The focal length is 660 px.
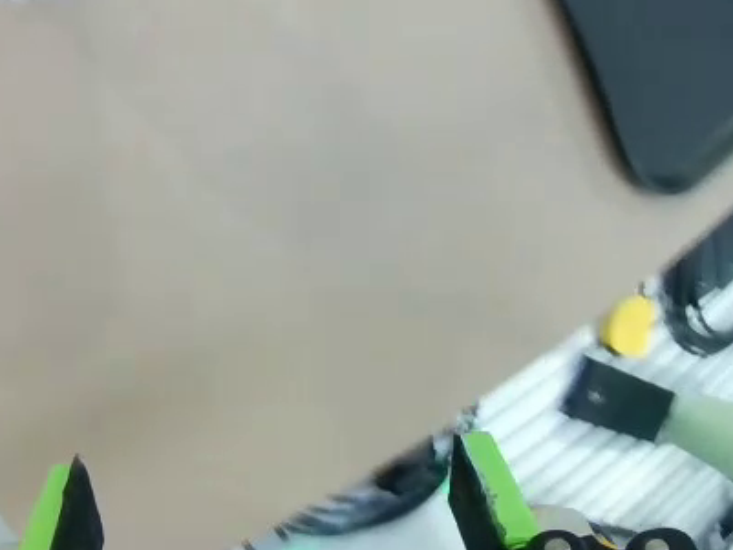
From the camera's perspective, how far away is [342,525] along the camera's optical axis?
0.51 metres

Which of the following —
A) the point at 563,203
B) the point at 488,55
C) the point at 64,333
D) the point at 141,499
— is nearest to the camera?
the point at 64,333

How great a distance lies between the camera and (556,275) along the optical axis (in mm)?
414

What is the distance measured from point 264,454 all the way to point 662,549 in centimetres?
28.5

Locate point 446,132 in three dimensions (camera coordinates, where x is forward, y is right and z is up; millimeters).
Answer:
(368, 46, 80)

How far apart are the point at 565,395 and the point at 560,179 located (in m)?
0.29

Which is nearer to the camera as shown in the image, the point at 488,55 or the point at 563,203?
the point at 488,55

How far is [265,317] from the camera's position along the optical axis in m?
0.34

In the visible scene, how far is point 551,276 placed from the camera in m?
0.41

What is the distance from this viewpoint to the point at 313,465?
14.58 inches

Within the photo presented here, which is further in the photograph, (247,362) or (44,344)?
(247,362)

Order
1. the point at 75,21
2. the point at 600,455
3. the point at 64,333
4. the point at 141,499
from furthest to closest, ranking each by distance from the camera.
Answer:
the point at 600,455 > the point at 141,499 > the point at 64,333 > the point at 75,21

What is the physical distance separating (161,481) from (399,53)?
10.53 inches

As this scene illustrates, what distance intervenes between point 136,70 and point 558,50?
0.26 metres

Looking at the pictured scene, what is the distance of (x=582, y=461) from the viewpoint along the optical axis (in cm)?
64.9

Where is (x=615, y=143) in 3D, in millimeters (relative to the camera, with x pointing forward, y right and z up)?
(418, 168, 85)

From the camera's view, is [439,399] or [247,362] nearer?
[247,362]

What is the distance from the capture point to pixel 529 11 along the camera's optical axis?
14.88 inches

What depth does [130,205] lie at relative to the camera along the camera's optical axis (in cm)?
30.9

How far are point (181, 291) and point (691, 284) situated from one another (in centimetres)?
54.7

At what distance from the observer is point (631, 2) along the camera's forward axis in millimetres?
405

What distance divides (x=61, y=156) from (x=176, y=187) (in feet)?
0.20

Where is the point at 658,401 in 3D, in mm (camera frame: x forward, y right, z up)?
(659, 316, -136)
